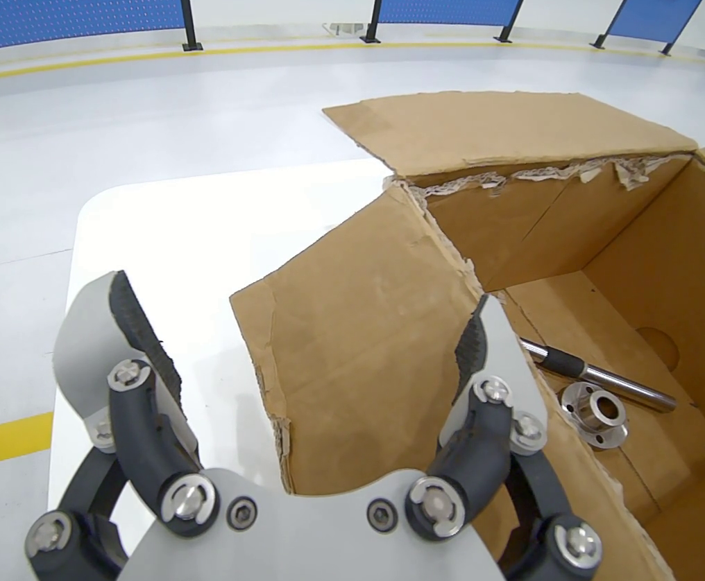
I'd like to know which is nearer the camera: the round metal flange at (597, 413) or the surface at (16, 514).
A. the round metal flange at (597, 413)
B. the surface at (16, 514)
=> A.
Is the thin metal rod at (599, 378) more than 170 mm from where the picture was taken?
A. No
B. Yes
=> B.
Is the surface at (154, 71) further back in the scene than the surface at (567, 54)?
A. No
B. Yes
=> A.
